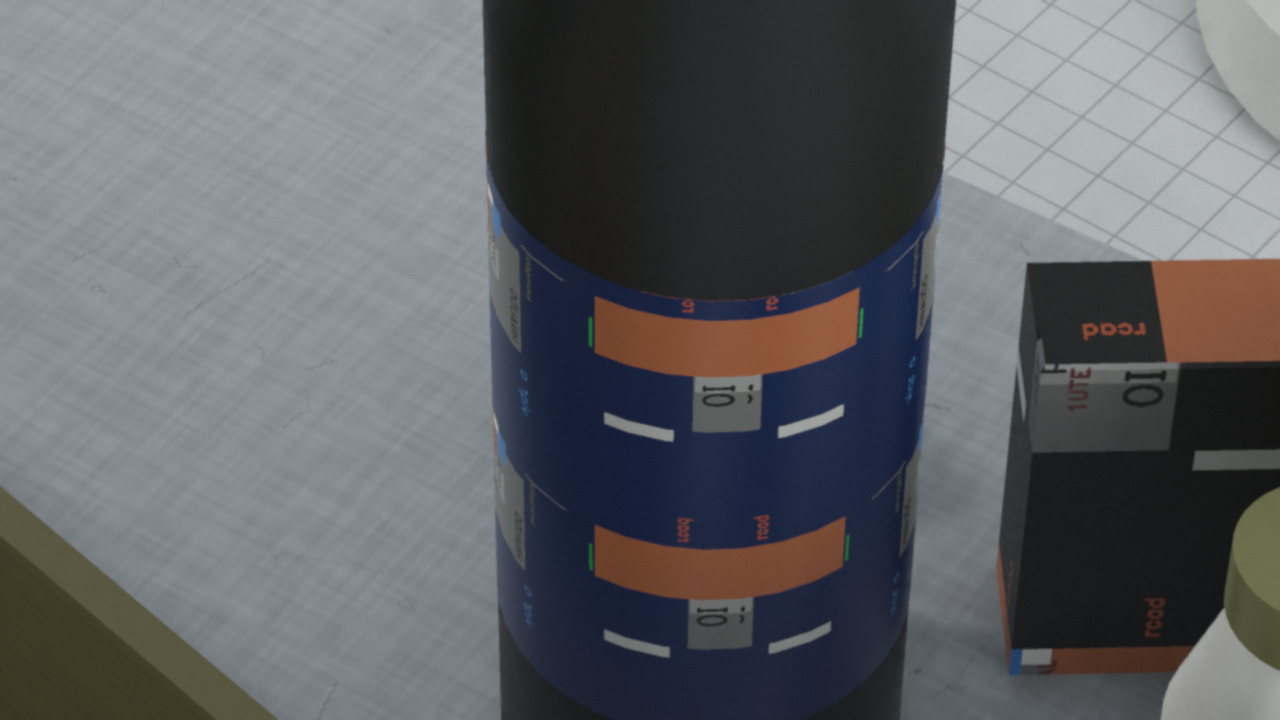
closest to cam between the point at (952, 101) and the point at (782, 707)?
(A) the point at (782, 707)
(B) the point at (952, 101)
(A)
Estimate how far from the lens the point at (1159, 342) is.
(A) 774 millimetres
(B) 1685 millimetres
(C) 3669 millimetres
(A)
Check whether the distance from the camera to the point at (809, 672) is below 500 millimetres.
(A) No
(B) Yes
(A)
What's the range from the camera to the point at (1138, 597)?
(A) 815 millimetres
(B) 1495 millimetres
(A)
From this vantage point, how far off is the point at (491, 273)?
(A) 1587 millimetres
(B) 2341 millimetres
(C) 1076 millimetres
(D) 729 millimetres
(D)
